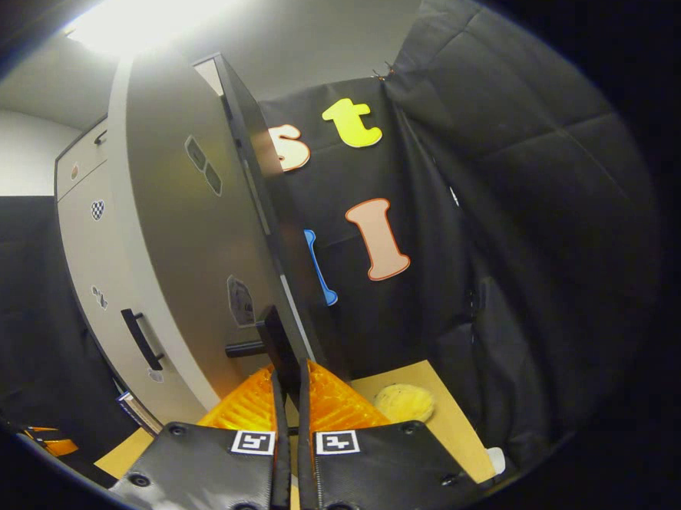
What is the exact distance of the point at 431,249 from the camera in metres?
0.893

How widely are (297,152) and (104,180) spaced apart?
0.670 metres

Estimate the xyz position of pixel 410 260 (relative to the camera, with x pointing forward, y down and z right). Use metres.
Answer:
(0.900, 0.022, 0.264)

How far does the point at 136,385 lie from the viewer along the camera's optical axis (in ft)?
1.082

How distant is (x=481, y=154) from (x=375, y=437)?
0.773m

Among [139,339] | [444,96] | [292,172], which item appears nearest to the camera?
[139,339]

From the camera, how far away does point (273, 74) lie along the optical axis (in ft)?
2.835

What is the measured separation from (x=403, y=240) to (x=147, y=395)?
3.127 feet

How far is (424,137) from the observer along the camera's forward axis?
2.697 ft

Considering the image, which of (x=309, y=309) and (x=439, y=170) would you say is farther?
(x=439, y=170)

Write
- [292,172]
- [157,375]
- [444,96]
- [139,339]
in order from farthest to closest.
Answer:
[292,172], [444,96], [157,375], [139,339]

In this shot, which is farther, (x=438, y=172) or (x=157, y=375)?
(x=438, y=172)

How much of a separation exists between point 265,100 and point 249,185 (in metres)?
0.897

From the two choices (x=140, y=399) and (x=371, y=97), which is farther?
(x=371, y=97)

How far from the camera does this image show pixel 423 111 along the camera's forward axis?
2.394 ft

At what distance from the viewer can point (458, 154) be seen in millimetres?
691

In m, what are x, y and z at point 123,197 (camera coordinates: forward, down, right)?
(0.086, -0.035, -0.108)

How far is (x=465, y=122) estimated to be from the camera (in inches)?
22.29

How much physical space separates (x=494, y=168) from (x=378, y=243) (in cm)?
49.3

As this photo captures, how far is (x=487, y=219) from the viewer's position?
702 mm

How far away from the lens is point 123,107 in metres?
0.076

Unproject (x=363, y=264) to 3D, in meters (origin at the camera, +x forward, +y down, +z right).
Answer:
(0.853, 0.039, 0.081)

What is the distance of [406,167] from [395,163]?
2.08 inches
